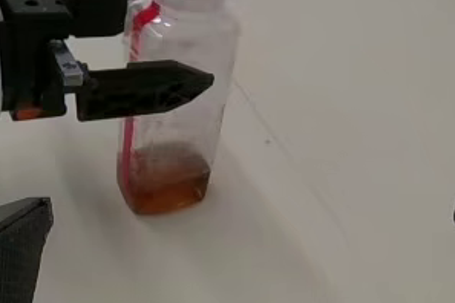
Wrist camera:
the drink near <163, 178> grip opening - 5.5 centimetres
the drink near <163, 178> depth - 35.9 centimetres
